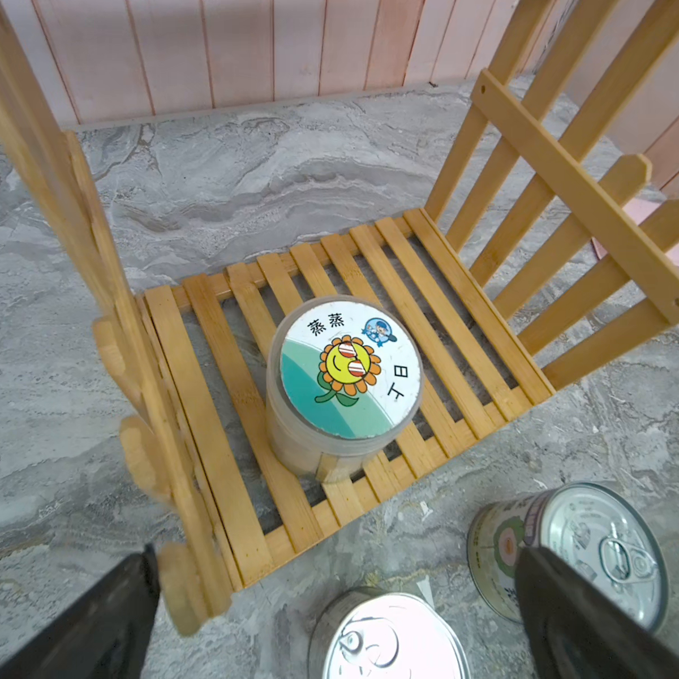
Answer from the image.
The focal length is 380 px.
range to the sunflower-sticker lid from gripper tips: 112 millimeters.
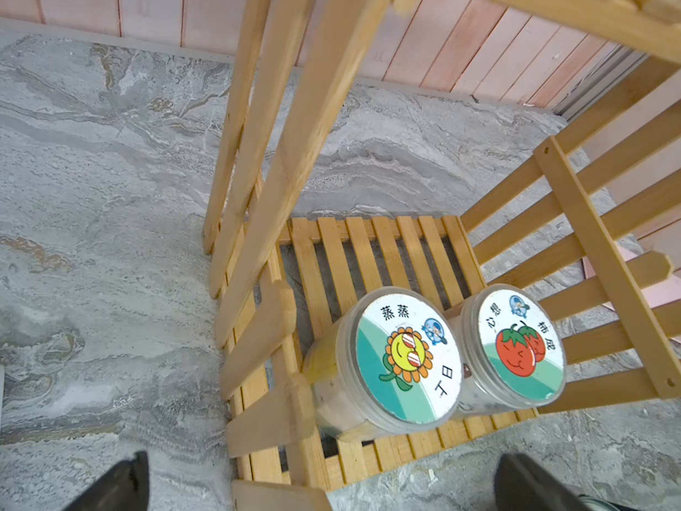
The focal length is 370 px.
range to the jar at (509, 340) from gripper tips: 207 millimeters.
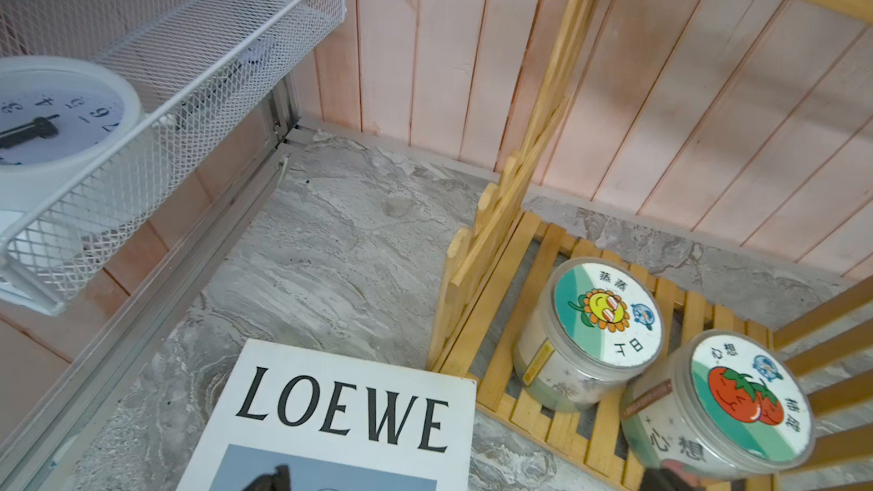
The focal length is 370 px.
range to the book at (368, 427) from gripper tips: 173 millimeters.
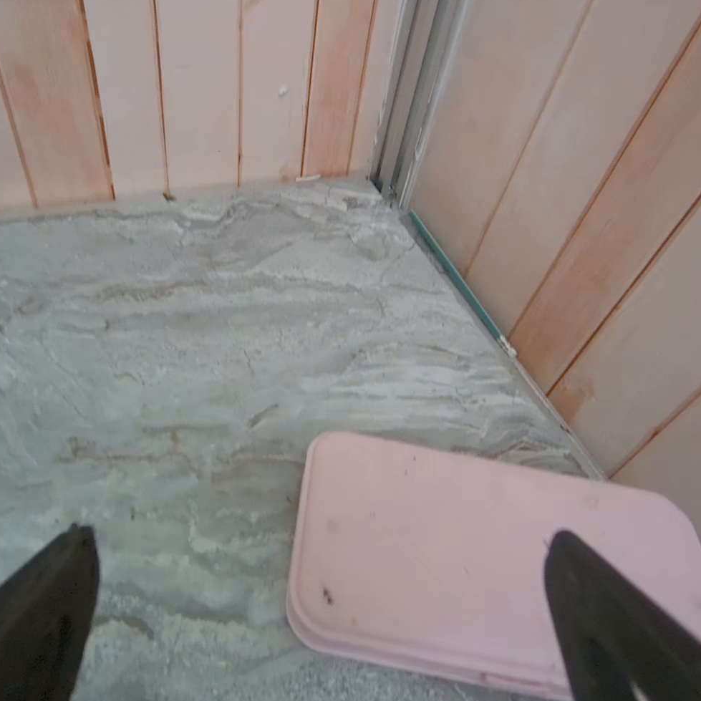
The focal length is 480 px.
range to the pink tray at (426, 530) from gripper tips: 157 millimeters.
